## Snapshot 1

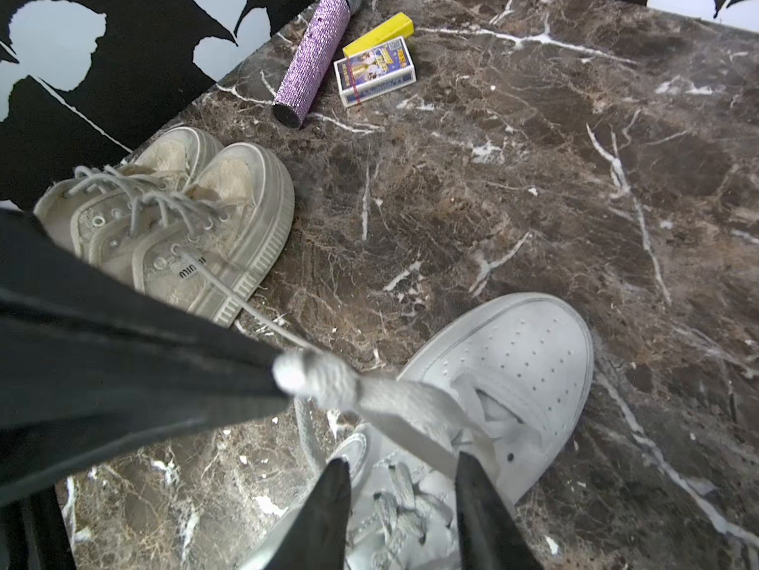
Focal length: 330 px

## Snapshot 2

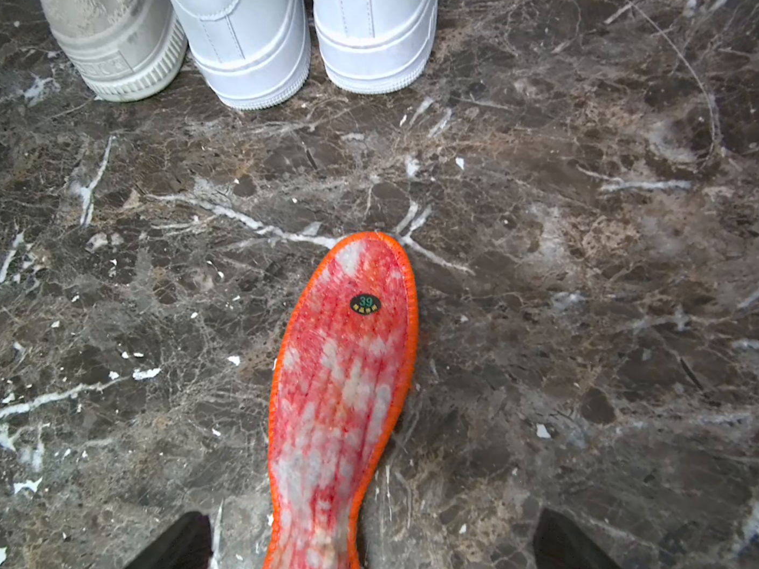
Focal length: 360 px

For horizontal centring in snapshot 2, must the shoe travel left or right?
Right.
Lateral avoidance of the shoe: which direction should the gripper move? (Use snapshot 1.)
Left.
